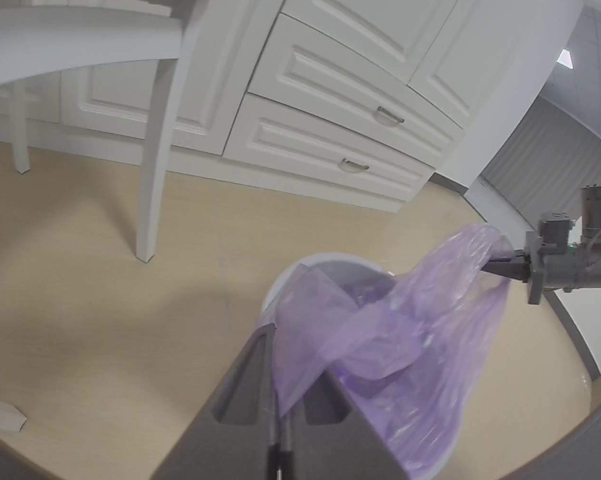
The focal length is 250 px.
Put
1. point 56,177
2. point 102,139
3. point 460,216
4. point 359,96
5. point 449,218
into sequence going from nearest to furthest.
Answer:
1. point 56,177
2. point 102,139
3. point 359,96
4. point 449,218
5. point 460,216

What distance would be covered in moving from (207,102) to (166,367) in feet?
1.673

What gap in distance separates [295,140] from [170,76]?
1.467ft

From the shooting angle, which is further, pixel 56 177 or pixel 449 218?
pixel 449 218

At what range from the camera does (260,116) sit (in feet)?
1.730

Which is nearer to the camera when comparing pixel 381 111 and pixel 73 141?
pixel 73 141

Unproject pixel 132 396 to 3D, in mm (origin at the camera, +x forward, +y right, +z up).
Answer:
(264, -217, -221)

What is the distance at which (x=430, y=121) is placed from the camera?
691 mm

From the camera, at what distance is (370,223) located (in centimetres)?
89.4

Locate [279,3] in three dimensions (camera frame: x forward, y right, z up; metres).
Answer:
(0.339, -0.030, 0.447)

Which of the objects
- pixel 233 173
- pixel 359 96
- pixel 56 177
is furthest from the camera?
pixel 233 173

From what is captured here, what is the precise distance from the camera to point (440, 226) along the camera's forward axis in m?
1.262

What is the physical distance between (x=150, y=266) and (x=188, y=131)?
12.41 inches

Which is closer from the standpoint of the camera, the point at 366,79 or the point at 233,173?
the point at 366,79

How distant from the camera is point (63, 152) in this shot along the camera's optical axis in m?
0.417

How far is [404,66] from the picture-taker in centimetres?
52.1

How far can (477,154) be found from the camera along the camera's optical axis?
1843mm

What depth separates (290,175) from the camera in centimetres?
71.1

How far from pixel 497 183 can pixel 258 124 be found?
21.419 feet

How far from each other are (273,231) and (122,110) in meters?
0.458

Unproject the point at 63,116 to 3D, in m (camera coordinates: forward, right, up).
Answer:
(0.349, -0.516, 0.251)

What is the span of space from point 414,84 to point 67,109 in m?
0.872

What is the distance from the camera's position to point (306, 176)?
735 mm
